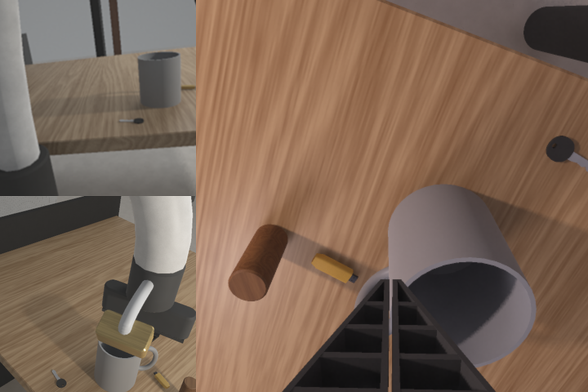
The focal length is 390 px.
Is the mug at (459, 289) or is the cylinder at (258, 264) the farther one from the camera? The mug.
Is the plug at (333, 268) or is the spot at (358, 117) the farther one from the camera? The plug at (333, 268).
Is the spot at (463, 224) or is the key at (568, 153) the farther one from the camera? The key at (568, 153).
Taking depth into account, what's the distance between the mug at (459, 289) and the key at (568, 153)? (in metres) A rough figure will do. 0.14 m.
How far off is the spot at (447, 119) from whoever took this picture? (in metres) A rough figure will do. 0.29 m.
Less than 0.2 m from the camera: is that where the spot at (472, 108) is? No.
